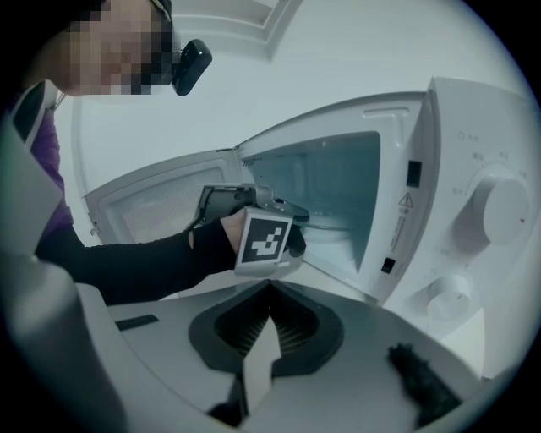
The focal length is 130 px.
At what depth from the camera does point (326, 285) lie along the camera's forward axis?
0.194 meters

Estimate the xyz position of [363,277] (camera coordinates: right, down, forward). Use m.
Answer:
(0.127, 0.085, 0.142)

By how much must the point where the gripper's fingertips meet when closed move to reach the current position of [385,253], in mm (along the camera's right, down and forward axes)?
(134, -11, 4)

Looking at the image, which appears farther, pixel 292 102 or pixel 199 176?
pixel 292 102

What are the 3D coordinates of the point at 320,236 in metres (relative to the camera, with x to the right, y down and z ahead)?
(0.110, 0.046, 0.272)

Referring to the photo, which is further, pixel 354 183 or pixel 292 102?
pixel 292 102

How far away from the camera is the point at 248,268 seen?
11.0cm

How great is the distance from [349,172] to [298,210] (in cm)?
25.2

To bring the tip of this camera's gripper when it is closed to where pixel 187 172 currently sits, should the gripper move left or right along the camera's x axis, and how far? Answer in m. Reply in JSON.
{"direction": "left", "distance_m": 0.167}

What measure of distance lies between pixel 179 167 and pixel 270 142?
0.188 m

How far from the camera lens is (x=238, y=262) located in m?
0.103

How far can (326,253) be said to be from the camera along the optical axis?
0.218 meters

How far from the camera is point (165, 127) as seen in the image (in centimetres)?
34.1

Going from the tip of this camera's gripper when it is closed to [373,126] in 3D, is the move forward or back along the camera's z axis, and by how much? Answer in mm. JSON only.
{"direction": "back", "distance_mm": 24}

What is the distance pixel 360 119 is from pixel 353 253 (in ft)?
0.650

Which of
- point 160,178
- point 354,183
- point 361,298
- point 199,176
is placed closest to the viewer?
point 361,298

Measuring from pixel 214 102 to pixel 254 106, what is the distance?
7.78 inches

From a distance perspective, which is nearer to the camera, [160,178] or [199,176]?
[160,178]

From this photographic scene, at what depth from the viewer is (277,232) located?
4.64 inches

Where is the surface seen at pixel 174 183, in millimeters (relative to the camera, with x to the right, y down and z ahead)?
(-201, -67, 224)

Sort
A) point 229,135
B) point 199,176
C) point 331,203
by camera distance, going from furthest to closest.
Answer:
point 229,135
point 331,203
point 199,176

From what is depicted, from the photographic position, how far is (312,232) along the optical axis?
11.66 inches

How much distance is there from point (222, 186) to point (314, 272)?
21.7cm

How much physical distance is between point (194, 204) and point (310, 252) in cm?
26.7

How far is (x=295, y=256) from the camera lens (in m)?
0.165

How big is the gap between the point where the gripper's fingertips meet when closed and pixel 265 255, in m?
0.019

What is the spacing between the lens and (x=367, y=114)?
81 millimetres
